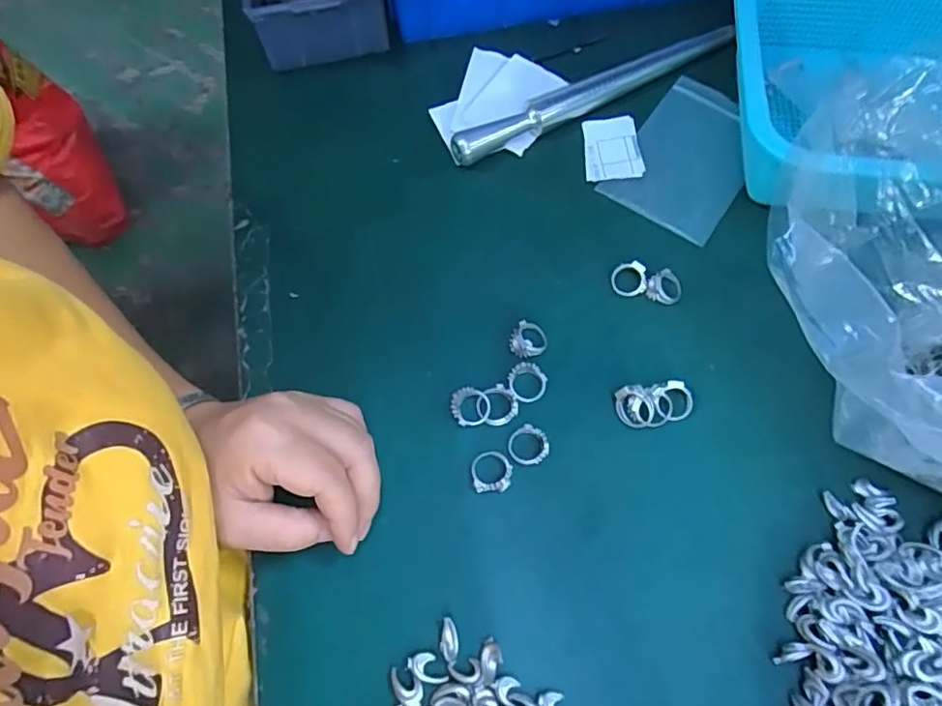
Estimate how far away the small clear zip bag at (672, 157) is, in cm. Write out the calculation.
Edge pixels: (727, 96), (647, 218)
Real span ≈ 9.9 cm
Span in pixels = sqrt((727 - 647)^2 + (218 - 96)^2) = 146 px
Focal length ≈ 580 px
Distance = focal length * real span / span in pixels = 580 * 9.9 / 146 = 39.3 cm
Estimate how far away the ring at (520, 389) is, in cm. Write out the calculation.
Edge pixels: (526, 361), (526, 403)
Real span ≈ 2.4 cm
Span in pixels = 403 - 361 = 42 px
Distance = focal length * real span / span in pixels = 580 * 2.4 / 42 = 33.1 cm
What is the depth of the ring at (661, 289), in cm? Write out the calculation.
Edge pixels: (664, 268), (664, 305)
Real span ≈ 2.3 cm
Span in pixels = 305 - 268 = 37 px
Distance = focal length * real span / span in pixels = 580 * 2.3 / 37 = 36.1 cm
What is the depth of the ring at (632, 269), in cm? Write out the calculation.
Edge pixels: (633, 260), (633, 297)
Real span ≈ 2.3 cm
Span in pixels = 297 - 260 = 37 px
Distance = focal length * real span / span in pixels = 580 * 2.3 / 37 = 36.1 cm
